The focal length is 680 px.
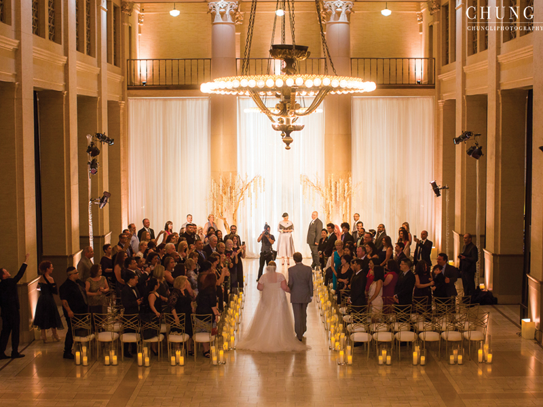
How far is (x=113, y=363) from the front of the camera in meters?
9.81

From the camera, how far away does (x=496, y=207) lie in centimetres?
1369

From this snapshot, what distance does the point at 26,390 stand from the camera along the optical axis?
8.83 metres

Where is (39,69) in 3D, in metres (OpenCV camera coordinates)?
(-4.15, -2.39, 12.09)

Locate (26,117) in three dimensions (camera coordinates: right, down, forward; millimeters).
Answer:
(-4026, -1420, 11121)

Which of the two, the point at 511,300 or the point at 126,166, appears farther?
the point at 126,166

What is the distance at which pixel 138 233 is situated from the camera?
633 inches

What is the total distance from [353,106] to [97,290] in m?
10.8

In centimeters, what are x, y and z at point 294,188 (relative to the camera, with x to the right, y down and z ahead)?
(65, -43, 1940)

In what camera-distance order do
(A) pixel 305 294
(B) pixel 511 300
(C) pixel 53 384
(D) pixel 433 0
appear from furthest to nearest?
1. (D) pixel 433 0
2. (B) pixel 511 300
3. (A) pixel 305 294
4. (C) pixel 53 384

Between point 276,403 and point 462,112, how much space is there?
971cm

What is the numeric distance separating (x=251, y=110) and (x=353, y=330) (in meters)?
7.54

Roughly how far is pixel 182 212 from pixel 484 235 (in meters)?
8.24

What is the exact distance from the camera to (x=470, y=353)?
10.2 metres

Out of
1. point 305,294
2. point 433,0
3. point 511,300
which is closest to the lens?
point 305,294

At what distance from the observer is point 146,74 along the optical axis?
19.8 metres

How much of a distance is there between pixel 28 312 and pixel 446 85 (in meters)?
12.1

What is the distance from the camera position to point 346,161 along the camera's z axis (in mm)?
18935

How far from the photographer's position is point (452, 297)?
34.9 feet

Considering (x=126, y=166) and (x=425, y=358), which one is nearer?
(x=425, y=358)

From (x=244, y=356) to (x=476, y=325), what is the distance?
3523 millimetres

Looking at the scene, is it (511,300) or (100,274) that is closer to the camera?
(100,274)

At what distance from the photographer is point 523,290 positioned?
12.6m
